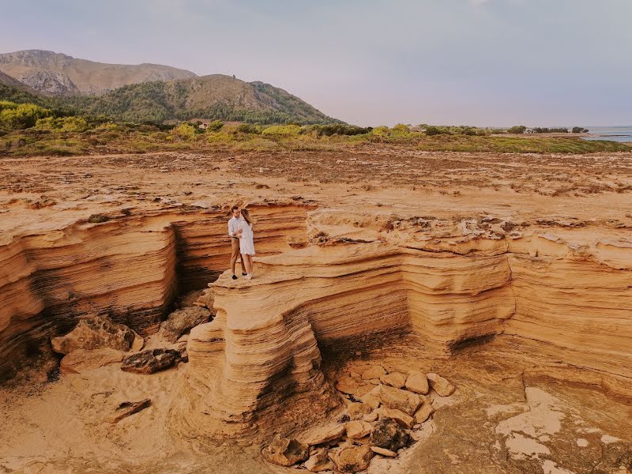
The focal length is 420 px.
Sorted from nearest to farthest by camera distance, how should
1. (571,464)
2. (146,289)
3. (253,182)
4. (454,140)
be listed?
(571,464) → (146,289) → (253,182) → (454,140)

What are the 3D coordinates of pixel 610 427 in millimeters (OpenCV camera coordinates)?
(4468, 2895, 6420)

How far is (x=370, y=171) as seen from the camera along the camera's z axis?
17690 mm

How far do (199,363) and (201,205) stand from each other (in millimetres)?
4941

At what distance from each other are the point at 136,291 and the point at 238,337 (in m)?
4.69

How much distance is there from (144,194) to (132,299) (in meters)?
3.33

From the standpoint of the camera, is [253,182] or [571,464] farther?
[253,182]

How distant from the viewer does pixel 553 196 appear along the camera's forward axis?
1185 cm

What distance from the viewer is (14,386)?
8.48 metres

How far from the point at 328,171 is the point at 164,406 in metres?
11.8

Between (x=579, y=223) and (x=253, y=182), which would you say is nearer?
(x=579, y=223)

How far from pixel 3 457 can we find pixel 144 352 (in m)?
2.91

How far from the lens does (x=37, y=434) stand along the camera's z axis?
7.45 m

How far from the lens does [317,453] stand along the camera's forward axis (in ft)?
21.2

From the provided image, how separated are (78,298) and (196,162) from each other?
40.2 feet

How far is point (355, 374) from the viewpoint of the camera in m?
8.07

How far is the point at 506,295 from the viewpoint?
7.89 metres

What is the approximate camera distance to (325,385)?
24.4ft

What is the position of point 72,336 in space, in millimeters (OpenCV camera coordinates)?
(-5359, 2198, 9375)

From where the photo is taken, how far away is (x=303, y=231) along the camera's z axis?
1158 cm

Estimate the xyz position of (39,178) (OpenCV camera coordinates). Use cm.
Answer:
(-989, -211, 1528)

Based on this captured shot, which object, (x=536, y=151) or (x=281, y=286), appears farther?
(x=536, y=151)

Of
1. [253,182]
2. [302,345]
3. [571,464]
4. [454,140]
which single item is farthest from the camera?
[454,140]
